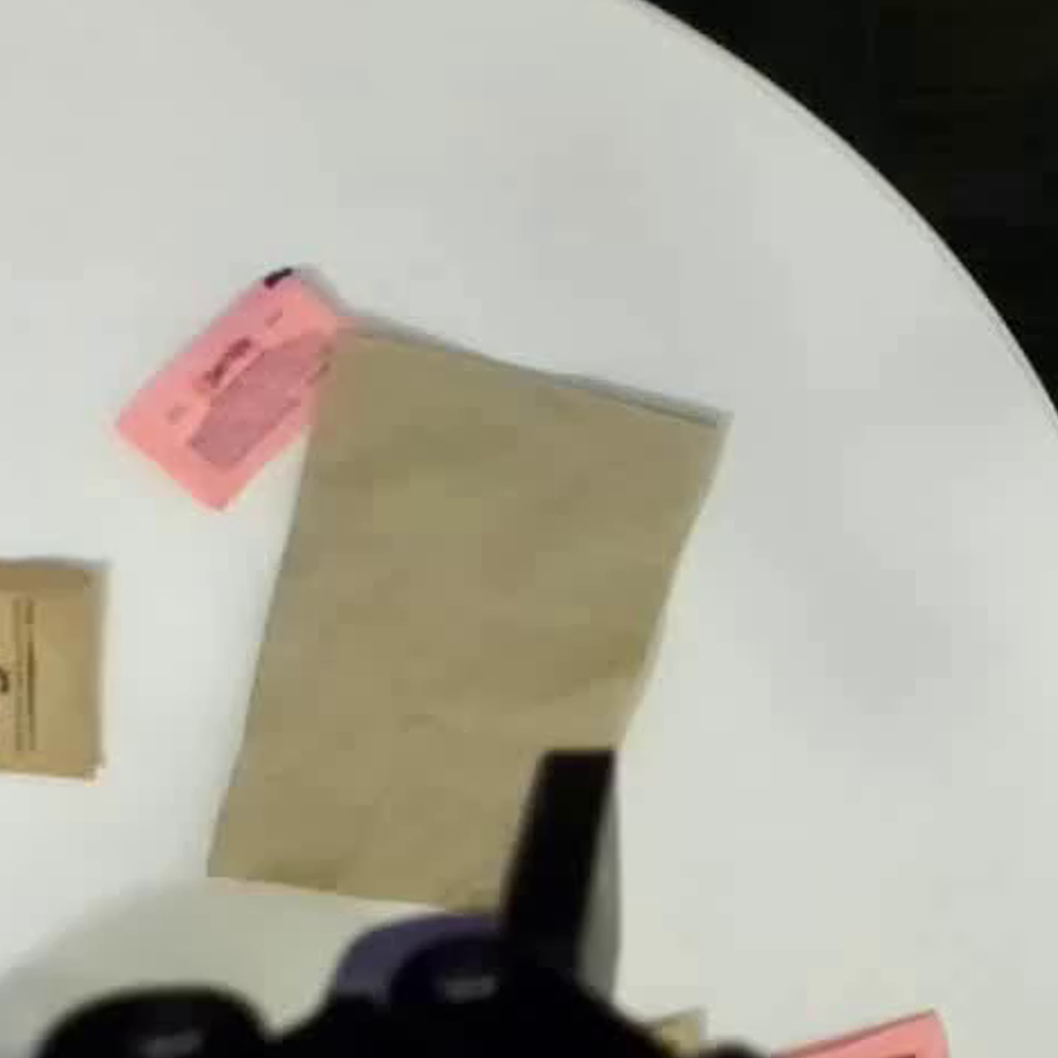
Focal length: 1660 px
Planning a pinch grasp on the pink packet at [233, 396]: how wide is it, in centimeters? approx. 3.5 centimeters
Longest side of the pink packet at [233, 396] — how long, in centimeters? approx. 6.2 centimeters
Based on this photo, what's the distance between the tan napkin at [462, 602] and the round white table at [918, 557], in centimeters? approx. 13.5 centimeters
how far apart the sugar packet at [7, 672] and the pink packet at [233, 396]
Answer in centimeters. approx. 9.7 centimeters
